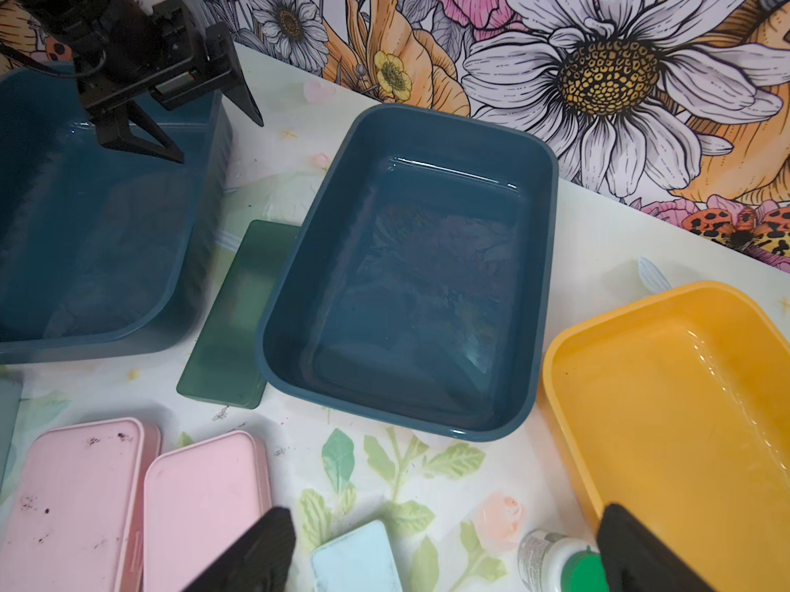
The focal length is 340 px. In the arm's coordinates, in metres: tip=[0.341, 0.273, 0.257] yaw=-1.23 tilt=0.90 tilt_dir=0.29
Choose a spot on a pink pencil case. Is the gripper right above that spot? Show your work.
Pink pencil case: pixel (69, 564)
Spot straight below the gripper: (429, 498)
Error right in the image ≈ -0.264 m
Error up in the image ≈ -0.041 m
Image right, in the arm's axes = (cos(yaw), sin(yaw)) = (cos(-1.23), sin(-1.23)) = (0.334, -0.942)
Image up, in the arm's axes = (-sin(yaw), cos(yaw)) = (0.942, 0.334)
Move = error right · image right + error up · image up = -0.264 · (0.334, -0.942) + (-0.041) · (0.942, 0.334) = (-0.127, 0.235) m
Target = tip + move = (0.341, 0.273) + (-0.127, 0.235) = (0.214, 0.508) m
Distance to move = √((-0.127)² + 0.235²) = 0.267 m
Lined up (within 0.02 m)? 0.267 ≥ 0.02, so no
